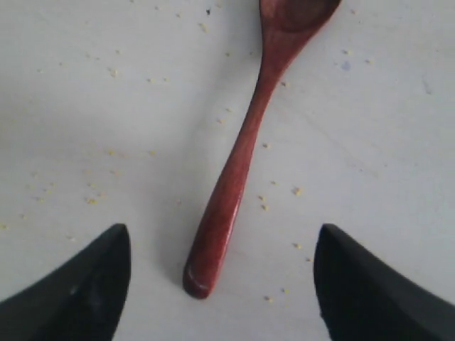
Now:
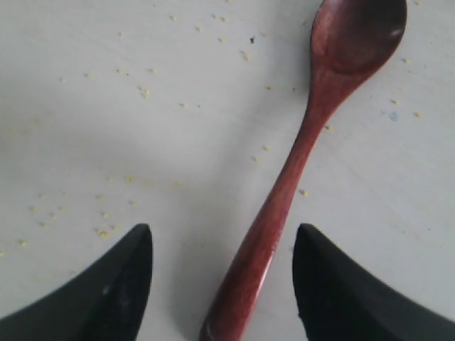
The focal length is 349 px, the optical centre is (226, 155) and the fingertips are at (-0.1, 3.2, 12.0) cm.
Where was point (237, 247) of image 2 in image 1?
[207, 200]
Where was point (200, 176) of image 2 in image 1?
[172, 143]
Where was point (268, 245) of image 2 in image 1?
[233, 194]
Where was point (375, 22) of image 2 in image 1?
out of view
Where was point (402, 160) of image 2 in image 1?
[356, 106]
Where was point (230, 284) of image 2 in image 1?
[203, 231]
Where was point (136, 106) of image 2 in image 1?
[107, 87]
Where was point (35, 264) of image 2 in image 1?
[35, 233]
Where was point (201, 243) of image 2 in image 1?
[178, 201]
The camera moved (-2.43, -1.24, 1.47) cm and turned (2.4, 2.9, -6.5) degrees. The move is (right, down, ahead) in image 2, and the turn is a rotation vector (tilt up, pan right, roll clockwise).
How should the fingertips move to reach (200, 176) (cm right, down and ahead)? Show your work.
Match in image 1: (172, 143)
Lens distortion: small
With the camera's turn undone = (172, 143) rotated by (-2.4, -2.9, 6.5) degrees = (155, 150)
Parallax in x = 155 − 200 = -45 px
Pixels from centre = 155 − 226 = -71 px
Depth = (focal length × move right − pixels from centre × move ahead) / parallax = (349 × (-2.43) − (-71) × 1.47) / (-45) = (-848.07 − (-104.37)) / (-45) = -743.7 / (-45) = 16.5 cm
Right of the camera = (x − centre x) × depth / focal length = (200 − 226) × 16.5 / 349 = -1.2 cm
Down from the camera = (y − centre y) × depth / focal length = (176 − 155) × 16.5 / 349 = 1.0 cm
From the fingertips = (right, down, depth) − fingertips = (-1.2, 1.0, 16.5) − (-0.1, 3.2, 12.0) = (-1.1, -2.2, 4.5) cm
Is that point where the fingertips would close? no
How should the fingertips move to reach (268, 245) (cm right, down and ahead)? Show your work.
Match in image 1: (233, 194)
Lens distortion: small
With the camera's turn undone = (233, 194) rotated by (-2.4, -2.9, 6.5) degrees = (210, 208)
Parallax in x = 210 − 268 = -58 px
Pixels from centre = 210 − 226 = -16 px
Depth = (focal length × move right − pixels from centre × move ahead) / parallax = (349 × (-2.43) − (-16) × 1.47) / (-58) = (-848.07 − (-23.52)) / (-58) = -824.55 / (-58) = 14.2 cm
Right of the camera = (x − centre x) × depth / focal length = (268 − 226) × 14.2 / 349 = 1.7 cm
Down from the camera = (y − centre y) × depth / focal length = (245 − 155) × 14.2 / 349 = 3.7 cm
From the fingertips = (right, down, depth) − fingertips = (1.7, 3.7, 14.2) − (-0.1, 3.2, 12.0) = (1.8, 0.5, 2.2) cm
Is that point where the fingertips would close? no
